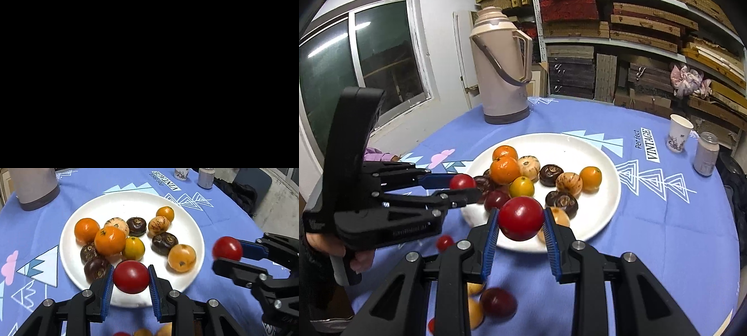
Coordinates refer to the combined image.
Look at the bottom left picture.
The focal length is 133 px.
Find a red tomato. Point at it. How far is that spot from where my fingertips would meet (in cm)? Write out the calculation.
Where the fingertips would meet: at (130, 269), depth ~ 13.1 cm
Red tomato: at (131, 277), depth ~ 10.1 cm
Ahead = object depth - fingertip depth = 10.1 - 13.1 = -3.0 cm
Right of the fingertips ~ 0.0 cm
Down from the fingertips ~ -0.1 cm
Distance = sqrt(ahead**2 + right**2 + down**2) = sqrt((-3.0)**2 + 0.0**2 + (-0.1)**2) = 3.0 cm
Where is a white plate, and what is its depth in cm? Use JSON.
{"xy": [190, 226], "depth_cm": 25.2}
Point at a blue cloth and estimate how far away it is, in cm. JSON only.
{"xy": [23, 239], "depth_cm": 24.8}
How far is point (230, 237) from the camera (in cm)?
9.8
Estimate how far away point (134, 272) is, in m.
0.103
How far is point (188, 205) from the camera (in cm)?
35.2
